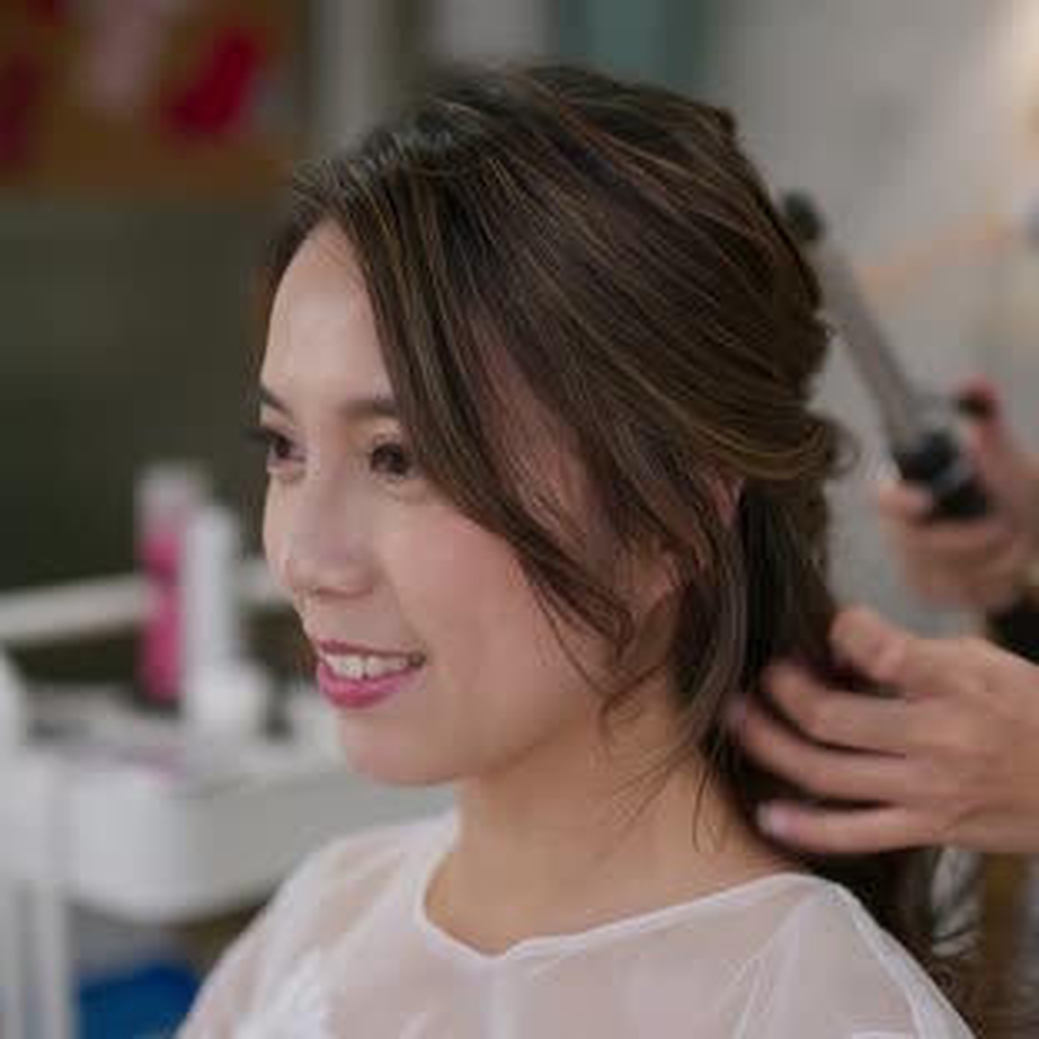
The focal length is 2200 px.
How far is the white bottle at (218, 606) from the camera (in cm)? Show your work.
Endpoints: (224, 505), (224, 738)
Physical span ≈ 24.0 cm
Span in pixels = 738 − 505 = 233 px
Depth = focal length × physical span ÷ span in pixels = 2200 × 24.0 ÷ 233 = 226.6 cm
